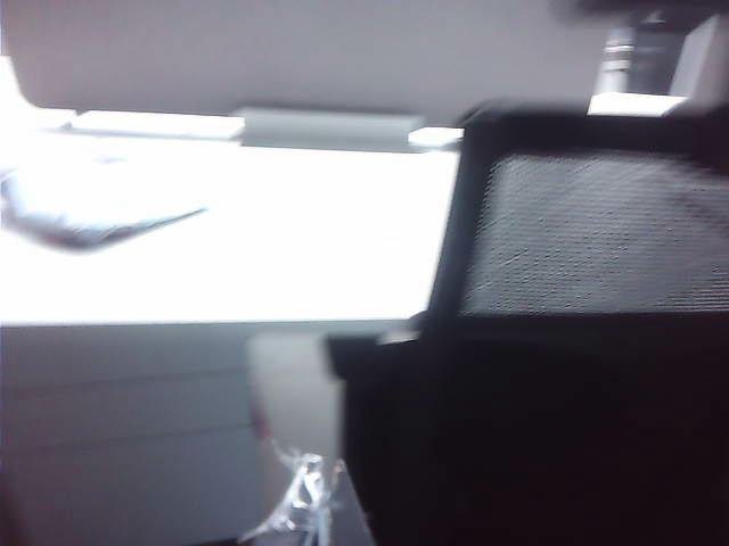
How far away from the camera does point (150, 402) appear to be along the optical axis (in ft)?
2.829

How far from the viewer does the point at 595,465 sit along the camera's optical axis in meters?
0.631

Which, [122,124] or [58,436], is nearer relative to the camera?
[58,436]

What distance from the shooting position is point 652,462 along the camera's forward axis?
2.097ft

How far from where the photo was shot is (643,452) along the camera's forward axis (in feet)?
2.062

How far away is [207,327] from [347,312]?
0.136m

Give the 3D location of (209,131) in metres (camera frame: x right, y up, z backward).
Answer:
(-0.348, 0.302, -1.093)

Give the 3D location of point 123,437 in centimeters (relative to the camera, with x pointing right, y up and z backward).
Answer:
(-43.0, -28.0, -89.2)

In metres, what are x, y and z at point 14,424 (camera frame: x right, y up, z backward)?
(-0.581, -0.243, -0.836)

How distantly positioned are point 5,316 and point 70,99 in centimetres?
75.5

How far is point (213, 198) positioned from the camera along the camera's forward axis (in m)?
0.752

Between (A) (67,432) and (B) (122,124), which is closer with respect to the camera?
(A) (67,432)

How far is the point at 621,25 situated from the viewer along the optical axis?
1.086 m

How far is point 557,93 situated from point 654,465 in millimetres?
825

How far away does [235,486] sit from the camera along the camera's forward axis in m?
1.005

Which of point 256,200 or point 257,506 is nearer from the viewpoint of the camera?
point 256,200

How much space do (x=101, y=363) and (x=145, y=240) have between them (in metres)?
0.292

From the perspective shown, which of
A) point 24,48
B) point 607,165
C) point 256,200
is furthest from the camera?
point 24,48

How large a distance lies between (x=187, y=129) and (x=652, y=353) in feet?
3.152

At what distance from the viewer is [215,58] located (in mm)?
1031

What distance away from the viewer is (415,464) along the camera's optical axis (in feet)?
1.996

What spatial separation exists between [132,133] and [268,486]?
75.6 centimetres

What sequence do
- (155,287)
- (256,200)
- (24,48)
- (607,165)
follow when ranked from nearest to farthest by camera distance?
(607,165) → (155,287) → (256,200) → (24,48)
